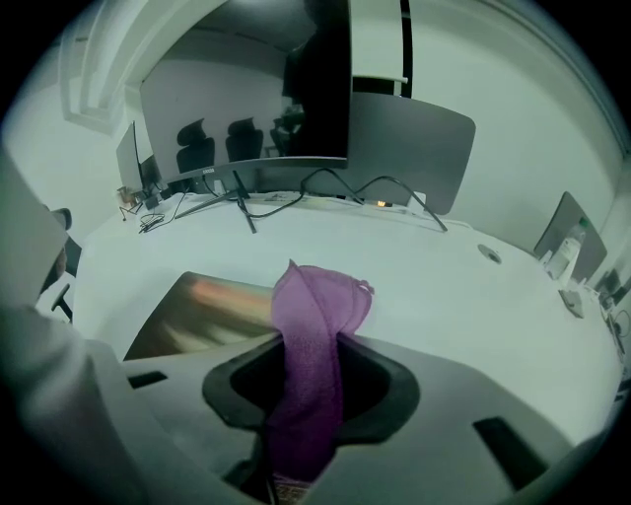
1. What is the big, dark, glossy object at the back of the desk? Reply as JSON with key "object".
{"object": "monitor"}
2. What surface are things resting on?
A white office desk
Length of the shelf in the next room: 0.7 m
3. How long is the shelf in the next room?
The shelf in the next room is 0.7 m long.
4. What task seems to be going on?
A gripper seems to be picking up or moving a cloth.
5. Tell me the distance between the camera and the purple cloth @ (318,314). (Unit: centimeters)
Looks like 9.6 cm.
